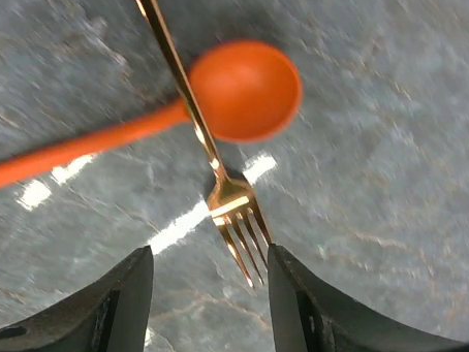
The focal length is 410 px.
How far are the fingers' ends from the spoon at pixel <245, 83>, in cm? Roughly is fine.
7 centimeters
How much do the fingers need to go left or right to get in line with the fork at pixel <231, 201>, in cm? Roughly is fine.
1 centimeter right
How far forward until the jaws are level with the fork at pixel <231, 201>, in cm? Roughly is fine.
5 centimeters
